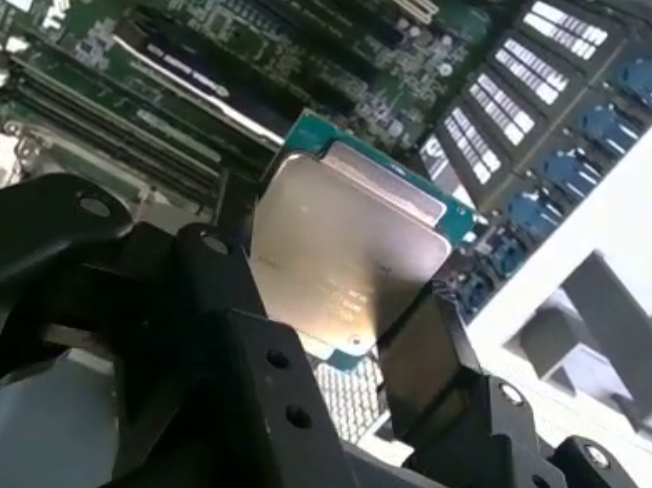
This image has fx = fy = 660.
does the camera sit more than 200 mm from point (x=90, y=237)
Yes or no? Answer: no
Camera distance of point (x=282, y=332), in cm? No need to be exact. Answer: about 9 cm
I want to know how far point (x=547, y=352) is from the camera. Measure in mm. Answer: about 432 mm
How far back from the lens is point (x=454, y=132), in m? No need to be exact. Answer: about 0.33 m
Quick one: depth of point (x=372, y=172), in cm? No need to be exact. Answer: about 13 cm
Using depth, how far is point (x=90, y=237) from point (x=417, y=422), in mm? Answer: about 71 mm
